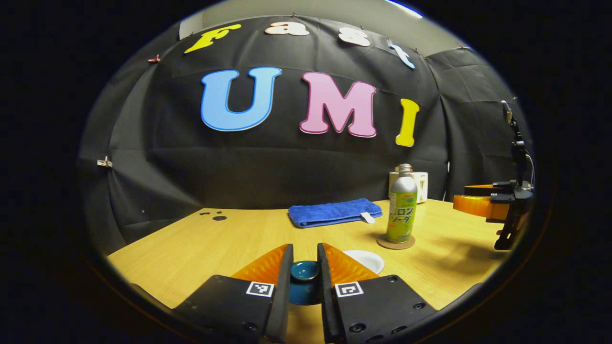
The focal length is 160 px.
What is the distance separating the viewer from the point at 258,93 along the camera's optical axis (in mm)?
492

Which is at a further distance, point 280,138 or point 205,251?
point 280,138

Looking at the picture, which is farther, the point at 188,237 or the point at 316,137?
the point at 316,137

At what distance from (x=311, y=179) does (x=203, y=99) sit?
59.2 centimetres

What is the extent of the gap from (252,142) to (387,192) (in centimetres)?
74.8

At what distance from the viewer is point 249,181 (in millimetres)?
582

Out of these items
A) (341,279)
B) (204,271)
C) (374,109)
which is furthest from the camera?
(374,109)

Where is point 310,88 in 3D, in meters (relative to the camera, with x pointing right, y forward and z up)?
(0.023, 0.536, 0.406)

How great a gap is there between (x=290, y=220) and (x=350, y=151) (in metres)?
0.41

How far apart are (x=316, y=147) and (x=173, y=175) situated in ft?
2.08

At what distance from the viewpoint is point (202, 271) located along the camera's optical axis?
0.536 feet

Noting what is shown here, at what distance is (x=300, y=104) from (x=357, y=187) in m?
0.50

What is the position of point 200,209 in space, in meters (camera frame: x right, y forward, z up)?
(-0.473, 0.558, -0.177)

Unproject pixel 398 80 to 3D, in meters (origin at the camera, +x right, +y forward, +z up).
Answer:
(0.547, 0.592, 0.630)

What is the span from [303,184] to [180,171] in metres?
0.54

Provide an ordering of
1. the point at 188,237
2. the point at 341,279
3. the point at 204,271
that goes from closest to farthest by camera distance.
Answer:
1. the point at 341,279
2. the point at 204,271
3. the point at 188,237

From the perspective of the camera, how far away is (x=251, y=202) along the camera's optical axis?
60.8 centimetres

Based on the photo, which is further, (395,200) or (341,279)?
(395,200)

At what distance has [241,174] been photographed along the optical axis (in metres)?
0.57

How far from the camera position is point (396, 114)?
2.125ft

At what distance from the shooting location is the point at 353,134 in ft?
2.07

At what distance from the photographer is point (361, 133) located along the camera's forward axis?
636mm

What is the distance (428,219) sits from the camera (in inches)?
14.47
